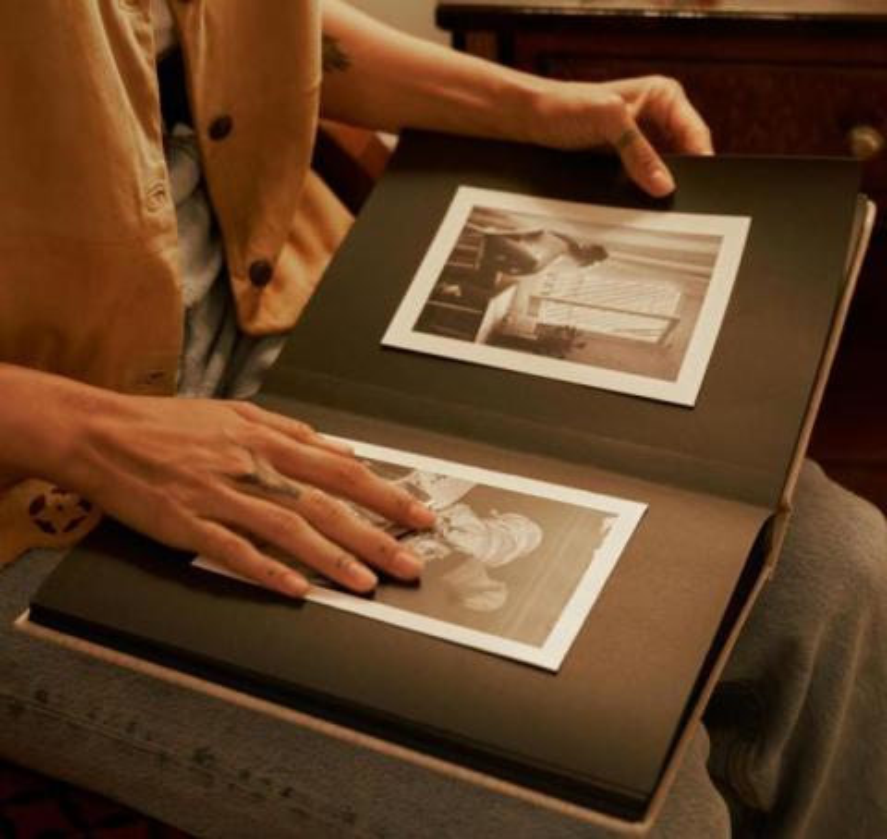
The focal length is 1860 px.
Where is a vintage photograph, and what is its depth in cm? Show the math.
Location: (494, 559)
Edges: (198, 562), (616, 562)
Size in the image = 616 - 198 = 418 px
True size ≈ 19.4 cm
Distance from the camera = focal length × true size / size in the image = 1860 × 19.4 / 418 = 86.3 cm
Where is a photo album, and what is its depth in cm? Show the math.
Location: (525, 464)
Edges: (289, 708), (836, 161)
Size in the image = √((836 - 289)² + (708 - 161)²) = 774 px
True size ≈ 38.4 cm
Distance from the camera = focal length × true size / size in the image = 1860 × 38.4 / 774 = 92.3 cm
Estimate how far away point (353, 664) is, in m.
0.82
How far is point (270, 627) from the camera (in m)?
0.85
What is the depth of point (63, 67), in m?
0.94
